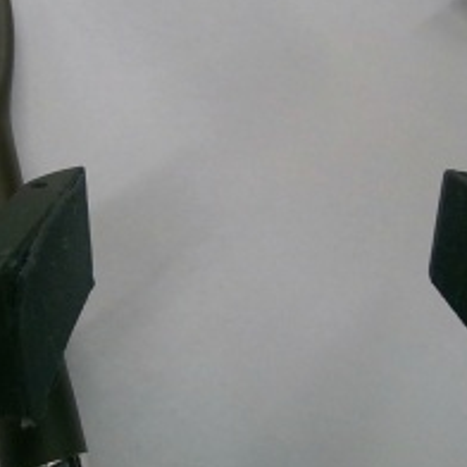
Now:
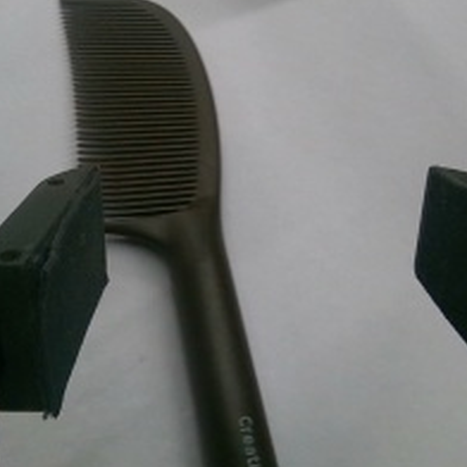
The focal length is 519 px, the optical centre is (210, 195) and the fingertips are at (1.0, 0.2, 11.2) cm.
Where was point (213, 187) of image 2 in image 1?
[2, 75]
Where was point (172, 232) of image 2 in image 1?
out of view
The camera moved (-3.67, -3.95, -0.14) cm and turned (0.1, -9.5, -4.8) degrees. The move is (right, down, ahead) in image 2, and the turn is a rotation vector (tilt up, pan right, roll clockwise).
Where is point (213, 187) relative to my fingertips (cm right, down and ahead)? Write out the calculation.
Same point in image 1: (2, 75)
Lens distortion: small
Corrected for the turn = (2, 75) rotated by (-0.1, 9.5, 4.8) degrees = (106, 69)
Parallax in y = 69 − 187 = -118 px
Pixels from centre = 69 − 195 = -126 px
Depth = (focal length × move down − pixels from centre × move ahead) ÷ parallax = (519 × (-3.95) − (-126) × (-0.14)) ÷ (-118) = (-2050.05 − 17.64) ÷ (-118) = -2067.69 ÷ (-118) = 17.5 cm
Right of the camera = (x − centre x) × depth ÷ focal length = (213 − 210) × 17.5 ÷ 519 = 0.1 cm
Down from the camera = (y − centre y) × depth ÷ focal length = (187 − 195) × 17.5 ÷ 519 = -0.3 cm
Offset = (right, down, depth) − fingertips = (0.1, -0.3, 17.5) − (1.0, 0.2, 11.2) = (-0.9, -0.5, 6.3) cm
If I closed now, would that point be between the fingertips? no
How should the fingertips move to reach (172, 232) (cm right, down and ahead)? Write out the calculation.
Same point in image 1: out of view, so can't triangulate
Depth ≈ 16.5 cm
Right of the camera = (x − centre x) × depth ÷ focal length = (172 − 210) × 16.5 ÷ 519 = -1.2 cm
Down from the camera = (y − centre y) × depth ÷ focal length = (232 − 195) × 16.5 ÷ 519 = 1.2 cm
Offset = (right, down, depth) − fingertips = (-1.2, 1.2, 16.5) − (1.0, 0.2, 11.2) = (-2.2, 1.0, 5.3) cm
If I closed now, would that point be between the fingertips? no
